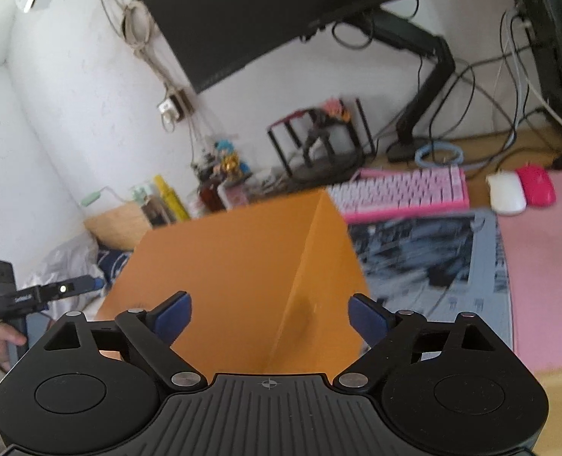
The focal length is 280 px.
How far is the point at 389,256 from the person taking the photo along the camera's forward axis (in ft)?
1.226

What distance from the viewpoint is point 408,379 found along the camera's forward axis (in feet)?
0.177

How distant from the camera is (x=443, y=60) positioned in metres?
0.463

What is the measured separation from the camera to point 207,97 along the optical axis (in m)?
0.844

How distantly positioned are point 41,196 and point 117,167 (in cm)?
125.9

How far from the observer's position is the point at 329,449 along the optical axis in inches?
1.47

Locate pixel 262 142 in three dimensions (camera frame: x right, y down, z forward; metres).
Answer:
(-0.058, -0.270, 0.869)

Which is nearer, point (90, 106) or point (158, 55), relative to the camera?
point (158, 55)

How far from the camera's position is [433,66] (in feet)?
1.628

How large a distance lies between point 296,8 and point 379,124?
0.389 meters

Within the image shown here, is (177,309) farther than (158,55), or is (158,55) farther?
(158,55)

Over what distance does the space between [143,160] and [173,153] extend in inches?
9.74

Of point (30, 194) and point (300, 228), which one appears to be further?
point (30, 194)

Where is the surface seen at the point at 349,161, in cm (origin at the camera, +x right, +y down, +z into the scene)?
(16.7, -16.0, 66.4)

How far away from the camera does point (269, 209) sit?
25.2cm

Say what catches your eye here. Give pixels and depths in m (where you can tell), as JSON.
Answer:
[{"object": "pink keyboard", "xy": [402, 194], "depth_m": 0.450}, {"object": "pink mat", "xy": [543, 278]}]

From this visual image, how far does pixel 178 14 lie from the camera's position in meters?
0.425

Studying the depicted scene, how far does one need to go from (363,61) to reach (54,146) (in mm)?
2279
